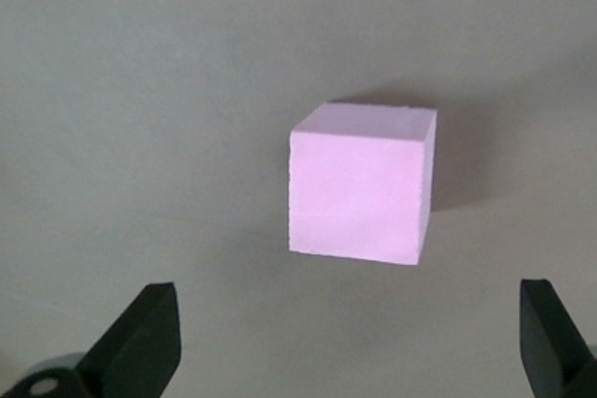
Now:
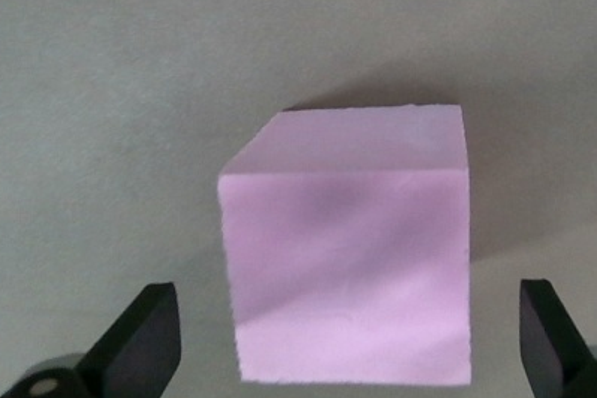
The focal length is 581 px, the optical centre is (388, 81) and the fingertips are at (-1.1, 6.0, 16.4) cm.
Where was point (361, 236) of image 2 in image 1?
[364, 173]
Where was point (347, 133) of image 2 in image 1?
[364, 118]
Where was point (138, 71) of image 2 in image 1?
[240, 69]
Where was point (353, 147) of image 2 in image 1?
[366, 125]
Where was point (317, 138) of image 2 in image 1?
[346, 119]
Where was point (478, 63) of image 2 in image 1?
[449, 84]
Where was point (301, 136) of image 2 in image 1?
[337, 116]
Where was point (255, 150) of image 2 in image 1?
[310, 121]
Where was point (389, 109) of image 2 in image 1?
[392, 108]
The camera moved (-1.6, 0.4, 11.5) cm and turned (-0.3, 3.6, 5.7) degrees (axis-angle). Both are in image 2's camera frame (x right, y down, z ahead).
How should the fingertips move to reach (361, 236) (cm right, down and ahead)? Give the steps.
Same point in image 1: (364, 173)
Lens distortion: small
Corrected for the turn = (364, 173) rotated by (0.3, -3.6, -5.7) degrees = (337, 174)
Disparity in y = 174 − 236 = -62 px
Pixels from centre = 174 − 81 = 93 px
Depth = (focal length × move down − pixels from centre × move ahead) / disparity = (581 × 0.4 − 93 × 11.5) / (-62) = (232.4 − 1069.5) / (-62) = -837.1 / (-62) = 13.5 cm
Right of the camera = (x − centre x) × depth / focal length = (361 − 388) × 13.5 / 581 = -0.6 cm
Down from the camera = (y − centre y) × depth / focal length = (236 − 81) × 13.5 / 581 = 3.6 cm
From the fingertips = (right, down, depth) − fingertips = (-0.6, 3.6, 13.5) − (-1.1, 6.0, 16.4) = (0.5, -2.4, -2.9) cm
Between the fingers? no
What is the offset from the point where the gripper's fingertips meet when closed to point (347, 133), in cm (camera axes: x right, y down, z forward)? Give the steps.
Same point in image 1: (364, 118)
Lens distortion: small
Corrected for the turn = (364, 118) rotated by (0.3, -3.6, -5.7) degrees = (331, 119)
Disparity in x = 331 − 347 = -16 px
Pixels from centre = 331 − 388 = -57 px
Depth = (focal length × move right − pixels from centre × move ahead) / disparity = (581 × (-1.6) − (-57) × 11.5) / (-16) = (-929.6 − (-655.5)) / (-16) = -274.1 / (-16) = 17.1 cm
Right of the camera = (x − centre x) × depth / focal length = (347 − 388) × 17.1 / 581 = -1.2 cm
Down from the camera = (y − centre y) × depth / focal length = (133 − 81) × 17.1 / 581 = 1.5 cm
From the fingertips = (right, down, depth) − fingertips = (-1.2, 1.5, 17.1) − (-1.1, 6.0, 16.4) = (-0.1, -4.5, 0.7) cm
Between the fingers? no
